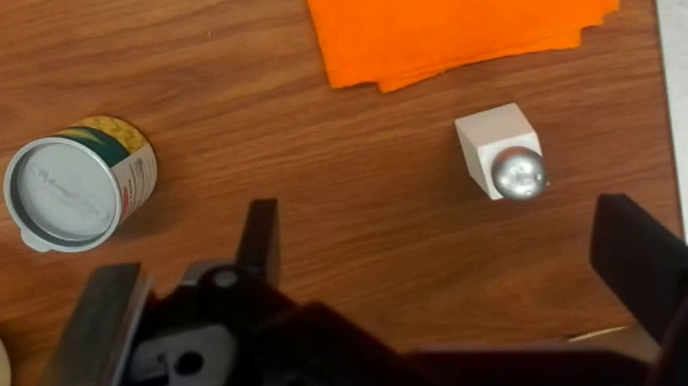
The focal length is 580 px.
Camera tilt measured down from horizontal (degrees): 70
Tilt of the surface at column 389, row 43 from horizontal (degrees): 4
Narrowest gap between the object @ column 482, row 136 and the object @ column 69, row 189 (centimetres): 18.0
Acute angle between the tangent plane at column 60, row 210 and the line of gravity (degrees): 89
